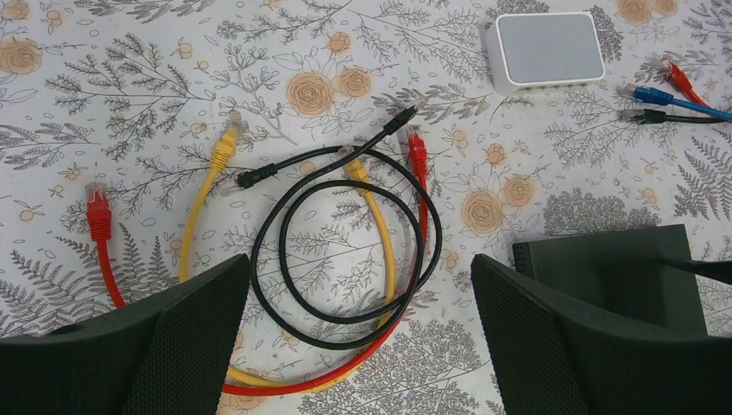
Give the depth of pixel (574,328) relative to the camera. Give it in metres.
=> ~0.078 m
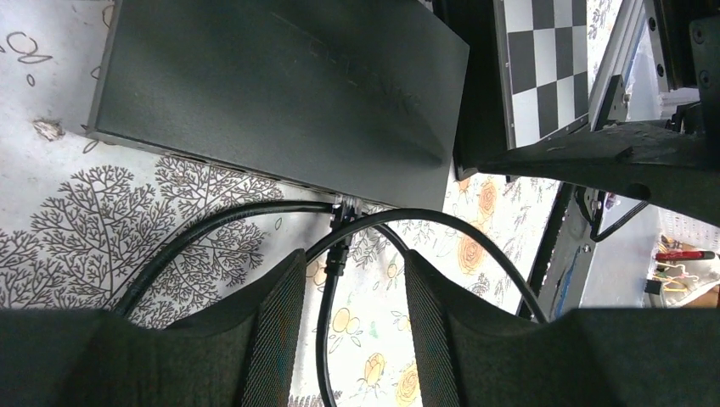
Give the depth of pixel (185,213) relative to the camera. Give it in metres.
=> ~0.135 m
